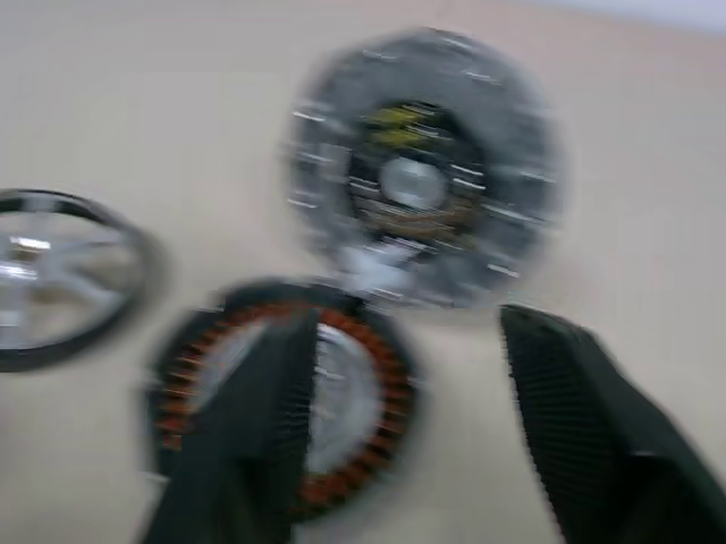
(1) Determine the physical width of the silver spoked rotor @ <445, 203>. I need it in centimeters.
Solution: Somewhere near 8.7 cm.
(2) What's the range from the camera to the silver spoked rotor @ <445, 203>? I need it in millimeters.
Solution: Its depth is about 148 mm.
